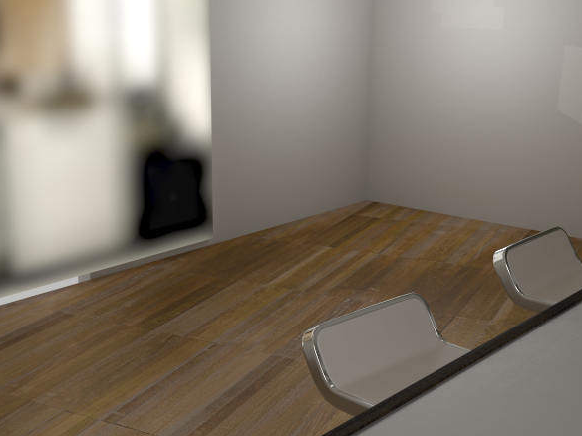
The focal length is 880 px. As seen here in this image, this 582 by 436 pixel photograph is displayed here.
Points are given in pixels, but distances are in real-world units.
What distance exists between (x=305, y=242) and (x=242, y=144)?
75 centimetres

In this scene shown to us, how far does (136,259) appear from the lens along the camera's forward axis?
516 centimetres

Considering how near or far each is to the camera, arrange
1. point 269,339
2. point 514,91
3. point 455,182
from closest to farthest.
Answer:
point 269,339
point 514,91
point 455,182

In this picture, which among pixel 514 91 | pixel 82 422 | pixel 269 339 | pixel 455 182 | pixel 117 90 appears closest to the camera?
pixel 82 422

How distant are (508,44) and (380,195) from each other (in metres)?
1.51

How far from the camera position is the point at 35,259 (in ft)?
15.1

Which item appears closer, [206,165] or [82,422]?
[82,422]

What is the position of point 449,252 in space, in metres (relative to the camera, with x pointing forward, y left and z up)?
(5.55, -0.97, -0.21)

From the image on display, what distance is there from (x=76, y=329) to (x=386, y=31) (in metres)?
3.50

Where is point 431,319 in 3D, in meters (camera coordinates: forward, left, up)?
(2.16, -0.33, -0.24)

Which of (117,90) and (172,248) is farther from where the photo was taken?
(172,248)

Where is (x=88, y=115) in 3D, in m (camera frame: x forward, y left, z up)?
(4.72, 1.10, 0.55)

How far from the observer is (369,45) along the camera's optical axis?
663 centimetres

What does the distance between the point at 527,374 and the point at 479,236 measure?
4999 millimetres

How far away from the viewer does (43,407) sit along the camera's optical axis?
133 inches

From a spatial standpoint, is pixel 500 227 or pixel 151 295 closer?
pixel 151 295

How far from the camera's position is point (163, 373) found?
371 cm

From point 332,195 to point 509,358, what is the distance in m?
5.53

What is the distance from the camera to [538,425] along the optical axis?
0.90 metres

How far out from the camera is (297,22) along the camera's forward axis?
19.6 feet

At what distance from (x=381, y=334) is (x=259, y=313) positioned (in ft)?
8.05

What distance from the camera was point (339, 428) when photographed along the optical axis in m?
0.88

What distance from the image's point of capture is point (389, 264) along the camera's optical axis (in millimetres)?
5294
